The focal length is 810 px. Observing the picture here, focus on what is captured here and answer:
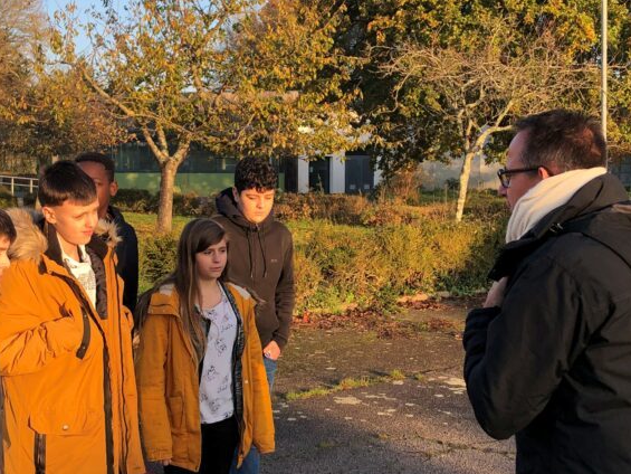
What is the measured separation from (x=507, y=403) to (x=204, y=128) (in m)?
17.4

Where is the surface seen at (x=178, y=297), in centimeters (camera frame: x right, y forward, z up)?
(-56, 329, -25)

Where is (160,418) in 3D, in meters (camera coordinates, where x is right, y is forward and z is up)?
(-0.62, 3.19, -0.72)

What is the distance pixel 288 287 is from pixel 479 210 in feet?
50.3

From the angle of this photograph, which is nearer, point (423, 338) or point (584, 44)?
point (423, 338)

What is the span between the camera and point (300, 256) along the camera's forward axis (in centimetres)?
1037

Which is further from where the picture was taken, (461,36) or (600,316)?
(461,36)

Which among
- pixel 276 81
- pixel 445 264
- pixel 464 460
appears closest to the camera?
pixel 464 460

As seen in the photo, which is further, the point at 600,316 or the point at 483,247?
the point at 483,247

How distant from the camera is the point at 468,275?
40.9ft

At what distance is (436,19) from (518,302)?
19219 millimetres

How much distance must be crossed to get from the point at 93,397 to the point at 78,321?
29cm

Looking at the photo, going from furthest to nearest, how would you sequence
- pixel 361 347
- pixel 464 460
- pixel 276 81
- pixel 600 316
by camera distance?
pixel 276 81, pixel 361 347, pixel 464 460, pixel 600 316

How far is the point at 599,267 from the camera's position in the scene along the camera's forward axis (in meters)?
1.91

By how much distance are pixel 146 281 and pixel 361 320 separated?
2.71 m

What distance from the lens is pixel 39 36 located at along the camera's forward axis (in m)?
18.6

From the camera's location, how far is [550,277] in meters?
1.92

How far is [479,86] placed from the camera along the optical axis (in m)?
19.1

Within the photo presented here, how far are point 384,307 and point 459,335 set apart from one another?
1840mm

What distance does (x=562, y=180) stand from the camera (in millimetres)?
2081

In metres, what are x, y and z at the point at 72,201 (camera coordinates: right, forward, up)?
(-0.93, 3.04, 0.13)

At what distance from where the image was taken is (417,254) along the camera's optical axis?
1159 cm

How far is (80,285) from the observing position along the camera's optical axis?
9.78ft
